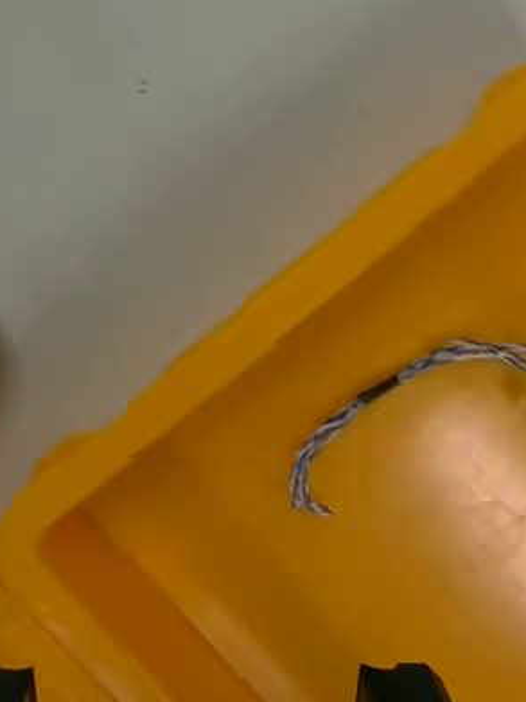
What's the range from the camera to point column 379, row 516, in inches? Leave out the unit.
13
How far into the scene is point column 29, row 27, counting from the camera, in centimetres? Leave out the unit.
27
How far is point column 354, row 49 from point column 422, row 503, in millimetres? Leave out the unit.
204
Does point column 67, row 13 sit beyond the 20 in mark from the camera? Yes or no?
no
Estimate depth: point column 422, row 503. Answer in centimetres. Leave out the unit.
34
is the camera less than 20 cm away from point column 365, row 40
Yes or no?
no
